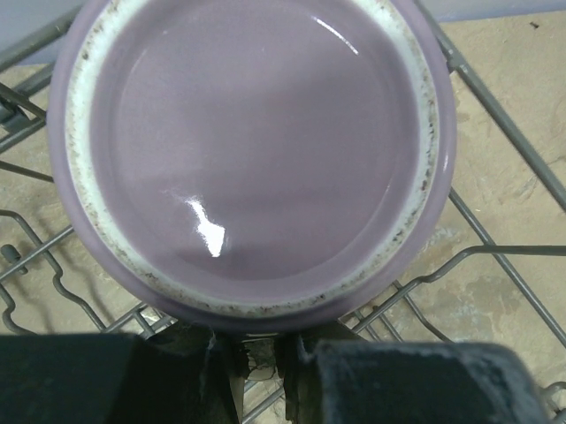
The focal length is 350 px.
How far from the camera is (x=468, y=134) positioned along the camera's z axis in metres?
0.22

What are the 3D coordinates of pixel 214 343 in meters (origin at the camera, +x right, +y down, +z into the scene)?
(-0.015, 0.026, 0.069)

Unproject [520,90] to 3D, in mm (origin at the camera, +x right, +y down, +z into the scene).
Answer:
(158, -84, 230)

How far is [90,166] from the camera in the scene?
8.2 cm

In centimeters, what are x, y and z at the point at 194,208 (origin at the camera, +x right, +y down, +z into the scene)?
(-2.4, -0.2, 8.8)

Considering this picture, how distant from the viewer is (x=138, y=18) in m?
0.08

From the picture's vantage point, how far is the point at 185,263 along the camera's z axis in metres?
0.09

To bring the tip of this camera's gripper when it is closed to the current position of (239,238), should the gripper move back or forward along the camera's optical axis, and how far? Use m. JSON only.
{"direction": "back", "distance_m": 0.060}

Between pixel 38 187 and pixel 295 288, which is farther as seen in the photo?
pixel 38 187

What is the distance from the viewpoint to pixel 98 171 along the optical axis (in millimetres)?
83

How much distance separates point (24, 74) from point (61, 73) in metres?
0.17

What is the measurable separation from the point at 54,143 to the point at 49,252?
14.3cm

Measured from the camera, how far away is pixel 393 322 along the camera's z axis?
0.672 feet

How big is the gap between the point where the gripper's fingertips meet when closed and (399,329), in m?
0.10

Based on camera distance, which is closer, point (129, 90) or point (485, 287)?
point (129, 90)

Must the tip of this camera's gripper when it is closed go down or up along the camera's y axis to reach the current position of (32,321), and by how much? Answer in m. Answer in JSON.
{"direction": "down", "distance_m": 0.034}

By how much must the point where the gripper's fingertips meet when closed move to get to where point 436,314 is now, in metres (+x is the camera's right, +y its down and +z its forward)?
(0.099, 0.036, 0.060)

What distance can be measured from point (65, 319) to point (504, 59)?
32.0 cm

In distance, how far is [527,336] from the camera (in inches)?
8.31

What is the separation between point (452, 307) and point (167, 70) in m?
0.20

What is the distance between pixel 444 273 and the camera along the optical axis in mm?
211

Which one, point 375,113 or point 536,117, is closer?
point 375,113

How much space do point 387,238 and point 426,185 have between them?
0.02 m

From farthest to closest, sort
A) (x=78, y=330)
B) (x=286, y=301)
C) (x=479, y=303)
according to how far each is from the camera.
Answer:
(x=479, y=303)
(x=78, y=330)
(x=286, y=301)

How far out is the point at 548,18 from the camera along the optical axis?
0.780 ft

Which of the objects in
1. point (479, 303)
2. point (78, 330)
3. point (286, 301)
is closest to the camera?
point (286, 301)

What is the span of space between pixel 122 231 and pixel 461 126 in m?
0.22
